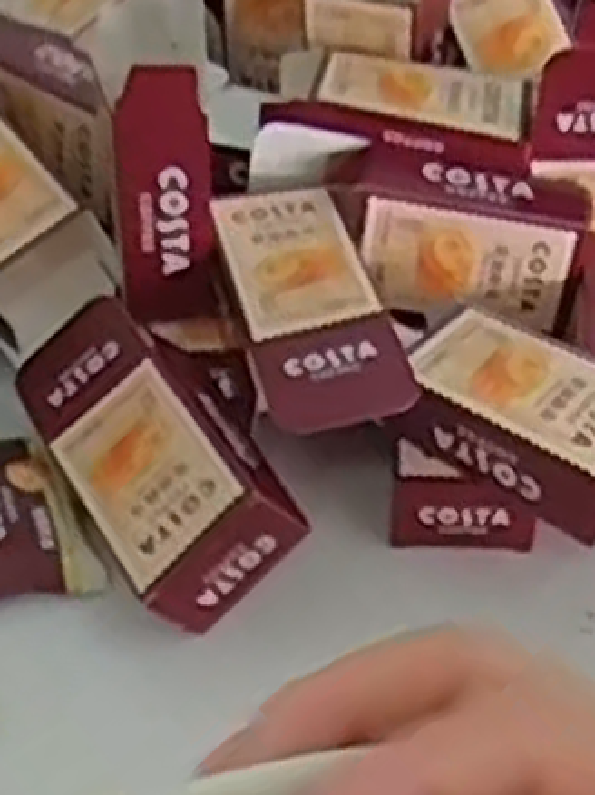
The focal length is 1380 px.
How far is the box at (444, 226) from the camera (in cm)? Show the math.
Endpoints: (329, 185), (580, 243)
Actual size ≈ 10.9 cm
Size in pixels = √((580 - 329)² + (243 - 185)²) = 258 px
Distance = focal length · actual size / size in pixels = 1380 · 10.9 / 258 = 58.3 cm
